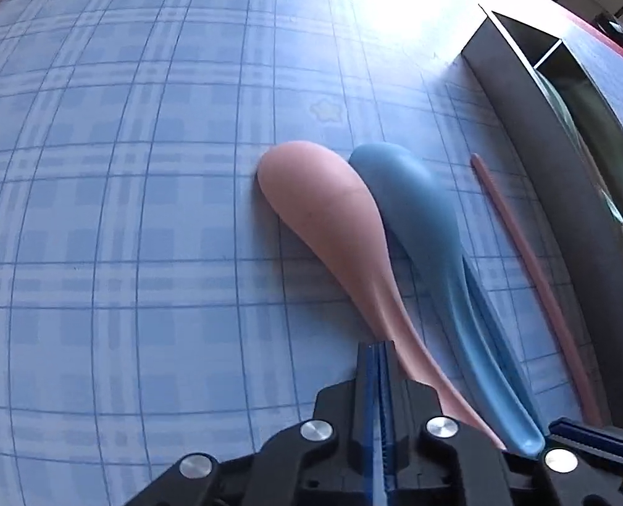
Operator: For this image, is the camera closer to point (x=325, y=373) or not, when compared with point (x=446, y=160)?
Robot: Yes
Operator: Find the depth of point (x=593, y=292).
Robot: About 15.6 cm.
Operator: I want to know how far point (x=288, y=123) is from the camera.
Robot: About 16.0 cm from the camera.
Operator: Determine the distance from point (x=325, y=373) to point (x=446, y=160).
Robot: It comes to 11.9 cm.
Operator: Say the depth of point (x=257, y=301).
Robot: I'd estimate 12.7 cm.
Operator: At what distance from the camera does point (x=559, y=78) appear?
Robot: Approximately 22.7 cm.
